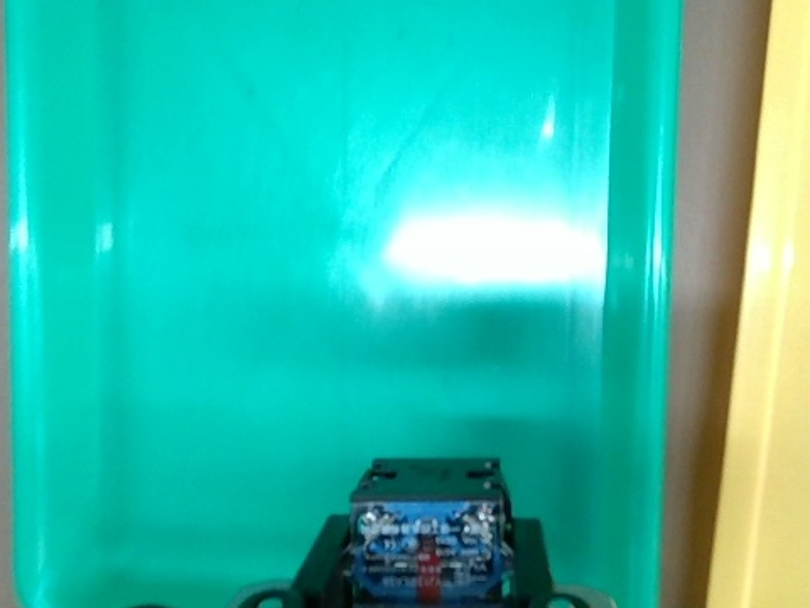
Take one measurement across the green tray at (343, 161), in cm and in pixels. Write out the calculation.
True size: about 24.6 cm
Edges: (12, 275), (667, 275)
Apparent size = 667 - 12 = 655 px
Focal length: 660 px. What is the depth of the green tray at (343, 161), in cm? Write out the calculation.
Distance = focal length * true size / apparent size = 660 * 24.6 / 655 = 24.8 cm
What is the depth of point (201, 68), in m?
0.265
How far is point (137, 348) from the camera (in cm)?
27.4
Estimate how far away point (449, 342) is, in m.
0.264
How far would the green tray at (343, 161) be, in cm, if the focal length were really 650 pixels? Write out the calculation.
Distance = focal length * true size / apparent size = 650 * 24.6 / 655 = 24.4 cm
